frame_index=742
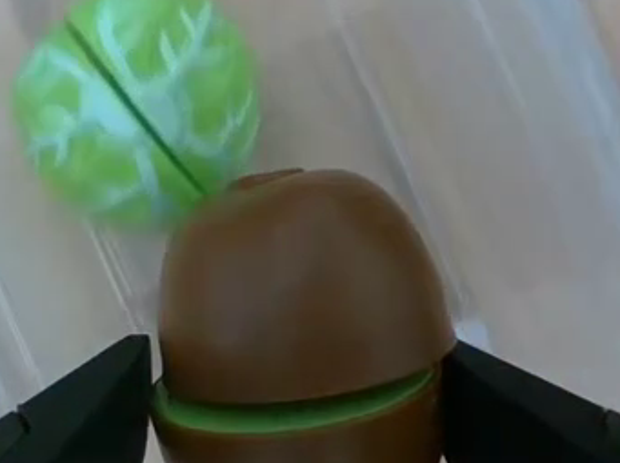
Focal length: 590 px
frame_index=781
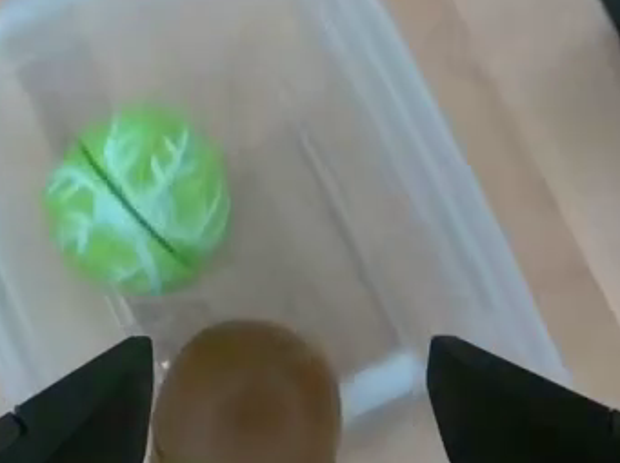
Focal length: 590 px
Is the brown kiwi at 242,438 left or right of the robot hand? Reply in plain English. That's left.
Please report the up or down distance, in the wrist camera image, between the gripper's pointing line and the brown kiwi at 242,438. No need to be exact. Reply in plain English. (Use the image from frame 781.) Should be 3 cm down.
